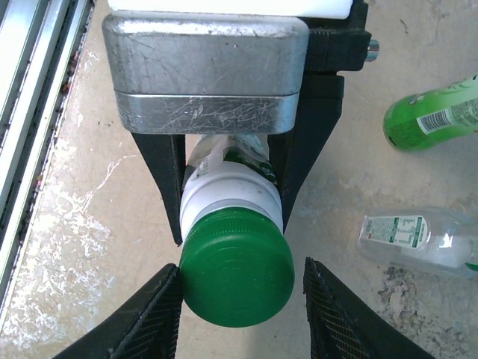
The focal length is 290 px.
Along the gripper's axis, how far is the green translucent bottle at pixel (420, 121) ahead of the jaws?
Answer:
244 millimeters
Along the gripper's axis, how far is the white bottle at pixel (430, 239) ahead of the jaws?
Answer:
132 millimeters
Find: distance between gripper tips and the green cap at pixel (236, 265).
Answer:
5 millimeters
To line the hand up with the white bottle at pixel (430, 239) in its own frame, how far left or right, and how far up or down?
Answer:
right by 164 millimeters, then down by 92 millimeters
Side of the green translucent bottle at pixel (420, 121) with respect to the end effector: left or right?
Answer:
right
